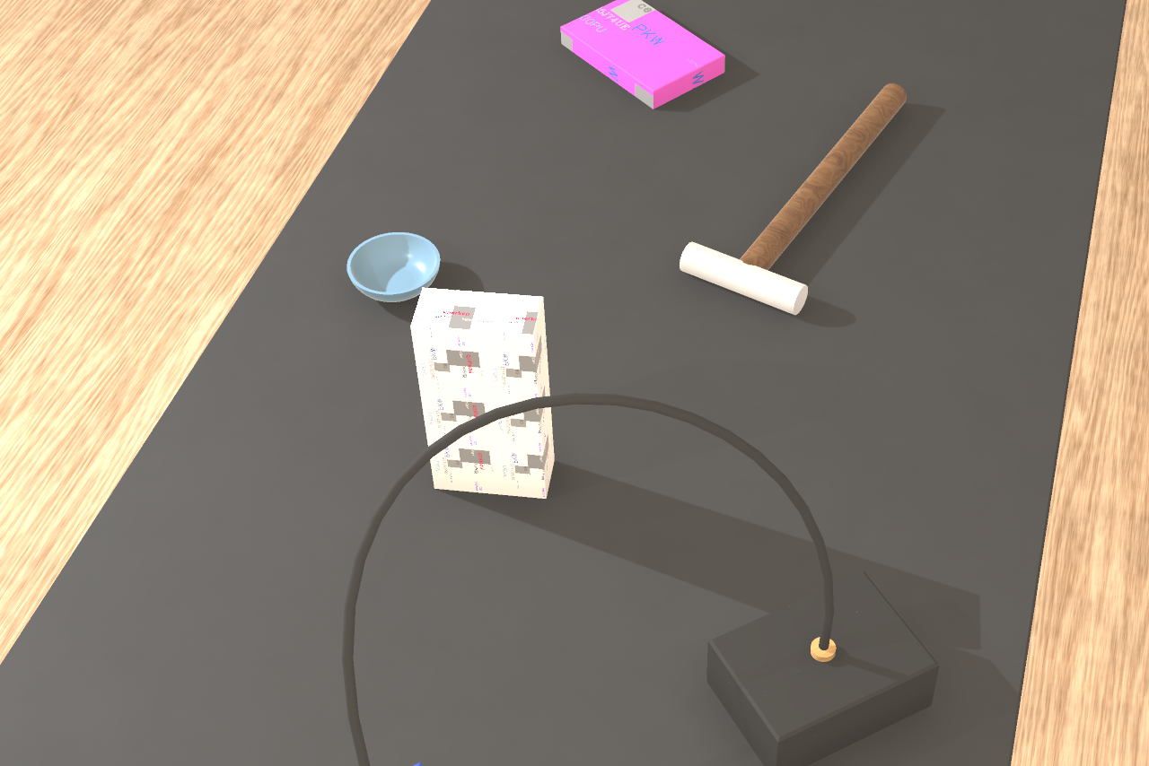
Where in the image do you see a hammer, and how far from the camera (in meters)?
(793, 217), 1.482 meters

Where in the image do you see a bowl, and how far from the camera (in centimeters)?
(393, 266), 148.7 centimeters

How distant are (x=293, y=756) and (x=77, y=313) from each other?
1.796 meters

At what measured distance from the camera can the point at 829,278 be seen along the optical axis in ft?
4.794

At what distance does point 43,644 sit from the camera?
1.222m

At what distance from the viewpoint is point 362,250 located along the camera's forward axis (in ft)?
4.842

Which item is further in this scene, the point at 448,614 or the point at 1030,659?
the point at 1030,659

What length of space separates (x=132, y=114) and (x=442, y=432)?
6.925 ft

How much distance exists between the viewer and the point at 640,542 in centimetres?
126.7

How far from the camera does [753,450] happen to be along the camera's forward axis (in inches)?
39.98

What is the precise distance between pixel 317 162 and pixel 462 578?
1914mm

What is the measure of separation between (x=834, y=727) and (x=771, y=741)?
45mm

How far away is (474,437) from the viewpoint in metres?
1.260

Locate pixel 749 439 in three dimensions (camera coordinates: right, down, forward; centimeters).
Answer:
(13.8, 4.4, 133.5)

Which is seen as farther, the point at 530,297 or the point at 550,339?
the point at 550,339

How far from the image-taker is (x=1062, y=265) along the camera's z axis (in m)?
1.462

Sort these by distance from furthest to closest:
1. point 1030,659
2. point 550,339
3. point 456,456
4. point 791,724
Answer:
point 1030,659
point 550,339
point 456,456
point 791,724

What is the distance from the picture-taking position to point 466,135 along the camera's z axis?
5.315ft

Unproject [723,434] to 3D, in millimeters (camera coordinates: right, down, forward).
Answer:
(89, 31, 1005)
